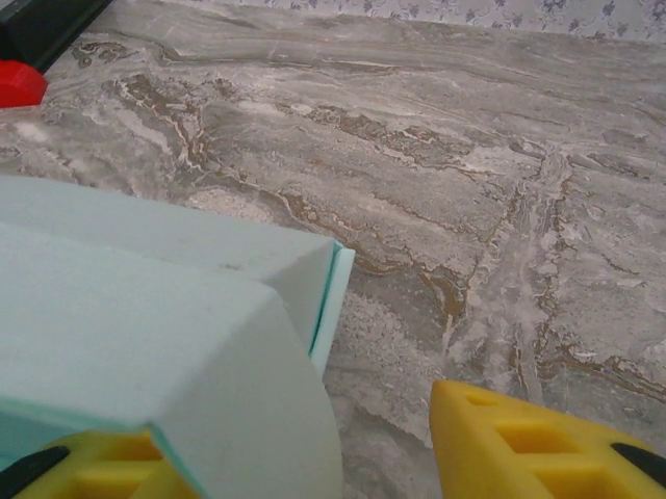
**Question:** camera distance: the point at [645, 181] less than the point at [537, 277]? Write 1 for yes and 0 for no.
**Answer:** 0

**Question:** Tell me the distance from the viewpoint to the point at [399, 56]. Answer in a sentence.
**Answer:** The point at [399, 56] sits about 0.372 m away.

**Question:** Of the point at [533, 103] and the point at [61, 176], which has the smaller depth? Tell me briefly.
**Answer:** The point at [61, 176], by the look of it.

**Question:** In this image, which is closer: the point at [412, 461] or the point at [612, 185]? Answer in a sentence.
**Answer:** Pretty sure it's the point at [412, 461].

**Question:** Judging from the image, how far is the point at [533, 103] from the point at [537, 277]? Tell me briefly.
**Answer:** Close to 0.185 m.

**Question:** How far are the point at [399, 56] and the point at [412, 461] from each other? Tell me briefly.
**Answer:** Roughly 0.340 m.

